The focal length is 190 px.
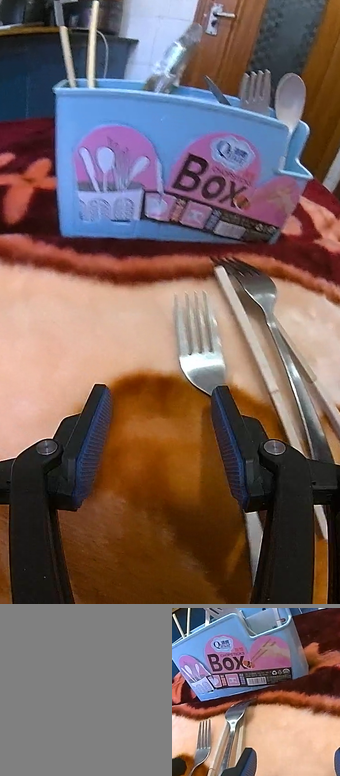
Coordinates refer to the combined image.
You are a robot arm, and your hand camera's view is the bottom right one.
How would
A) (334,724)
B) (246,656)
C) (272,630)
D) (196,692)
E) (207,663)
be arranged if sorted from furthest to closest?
1. (196,692)
2. (207,663)
3. (246,656)
4. (272,630)
5. (334,724)

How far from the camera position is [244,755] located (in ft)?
0.360

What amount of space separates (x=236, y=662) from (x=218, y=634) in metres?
0.044

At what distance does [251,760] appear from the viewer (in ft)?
0.361

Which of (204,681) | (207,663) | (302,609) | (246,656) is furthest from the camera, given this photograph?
(302,609)

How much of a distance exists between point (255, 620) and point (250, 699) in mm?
113

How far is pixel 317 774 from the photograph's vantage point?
120 millimetres

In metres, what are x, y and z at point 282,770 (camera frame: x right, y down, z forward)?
(0.019, 0.061, 0.138)

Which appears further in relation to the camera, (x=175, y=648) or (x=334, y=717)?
(x=175, y=648)

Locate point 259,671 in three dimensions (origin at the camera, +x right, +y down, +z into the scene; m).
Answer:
(0.004, -0.026, 0.242)

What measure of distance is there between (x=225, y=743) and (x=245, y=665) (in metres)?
0.101

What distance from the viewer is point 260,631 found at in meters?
0.266

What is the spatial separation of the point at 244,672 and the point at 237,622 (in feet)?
0.225

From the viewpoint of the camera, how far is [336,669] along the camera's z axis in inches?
7.97

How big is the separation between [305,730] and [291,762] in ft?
0.108

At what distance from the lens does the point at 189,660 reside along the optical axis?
0.853 ft

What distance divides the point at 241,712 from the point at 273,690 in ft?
0.178

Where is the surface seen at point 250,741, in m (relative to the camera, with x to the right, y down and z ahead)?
(-0.006, 0.048, 0.179)

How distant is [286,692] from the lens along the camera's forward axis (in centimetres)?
21.5

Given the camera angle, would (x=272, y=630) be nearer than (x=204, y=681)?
Yes

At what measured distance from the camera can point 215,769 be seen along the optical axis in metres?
0.164

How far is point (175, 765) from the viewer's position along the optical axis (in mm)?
169

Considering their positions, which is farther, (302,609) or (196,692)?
(302,609)
